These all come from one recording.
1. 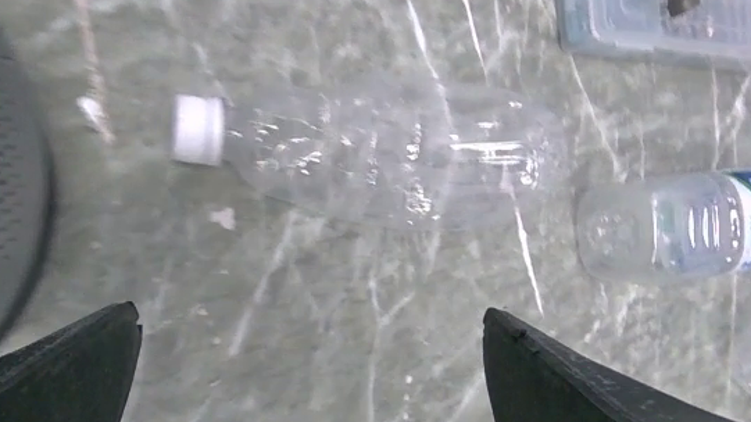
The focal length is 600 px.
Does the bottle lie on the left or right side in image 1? right
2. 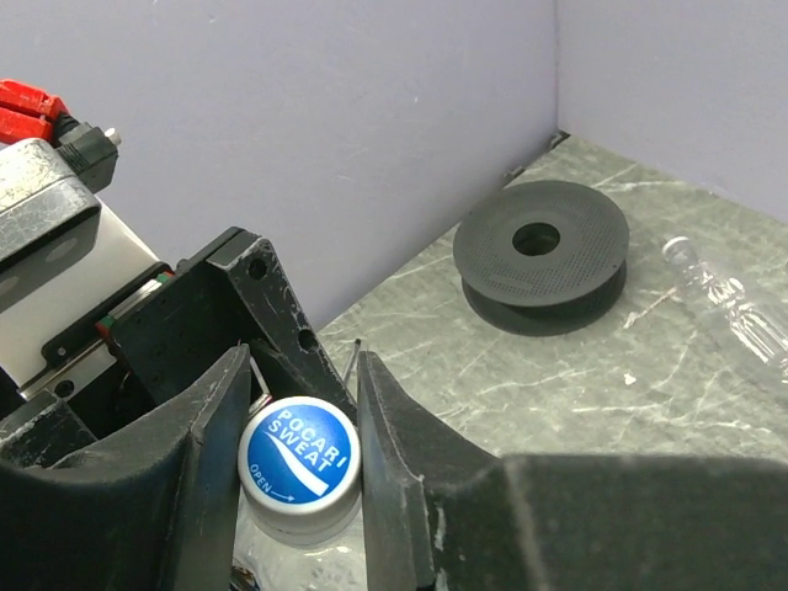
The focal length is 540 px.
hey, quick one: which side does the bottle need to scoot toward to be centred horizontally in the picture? left
